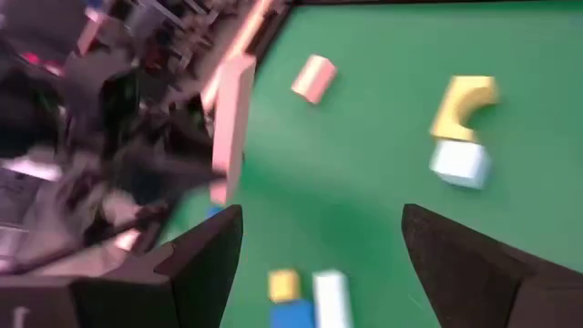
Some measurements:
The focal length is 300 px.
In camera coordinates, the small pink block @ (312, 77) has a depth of 0.416 m.
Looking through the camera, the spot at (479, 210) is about 0.242 m away.
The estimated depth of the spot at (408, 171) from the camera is 0.297 m.
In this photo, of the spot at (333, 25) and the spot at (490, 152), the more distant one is the spot at (333, 25).
